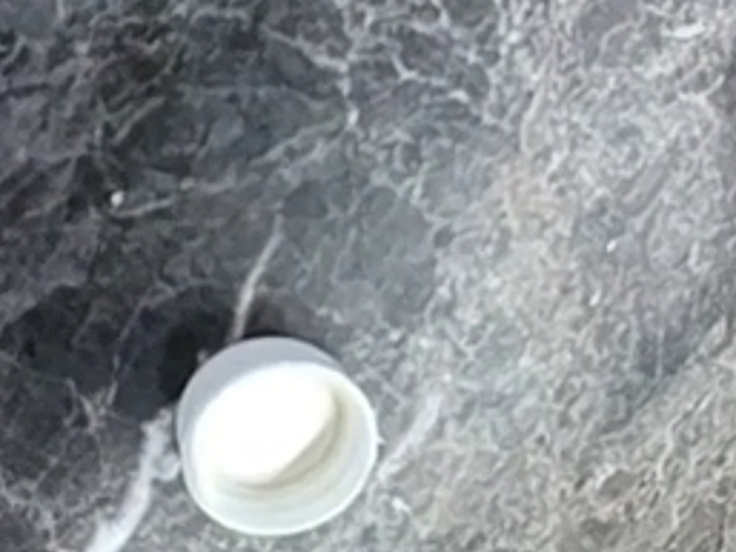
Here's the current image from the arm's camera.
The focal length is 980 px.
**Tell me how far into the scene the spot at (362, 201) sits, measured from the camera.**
13.4 centimetres.

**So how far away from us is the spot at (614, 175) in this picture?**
Somewhere near 14.4 centimetres.

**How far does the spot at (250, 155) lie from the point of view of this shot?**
12.8 centimetres from the camera.

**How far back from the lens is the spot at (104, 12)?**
Depth: 11.7 centimetres.

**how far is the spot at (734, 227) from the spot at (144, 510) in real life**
Around 10.2 centimetres.

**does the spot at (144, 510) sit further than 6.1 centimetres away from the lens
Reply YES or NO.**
YES.

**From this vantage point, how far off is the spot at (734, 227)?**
About 15.4 centimetres from the camera.

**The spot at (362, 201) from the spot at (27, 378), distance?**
That's roughly 5.2 centimetres.

